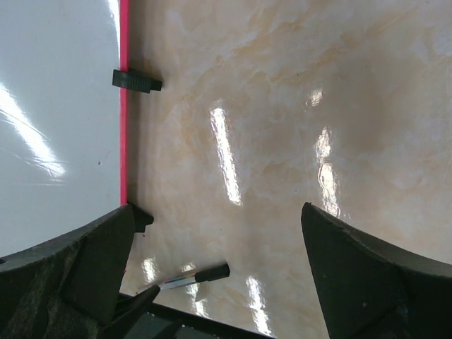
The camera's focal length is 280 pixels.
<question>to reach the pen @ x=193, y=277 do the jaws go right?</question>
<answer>no</answer>
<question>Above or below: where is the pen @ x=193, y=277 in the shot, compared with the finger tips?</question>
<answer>below</answer>
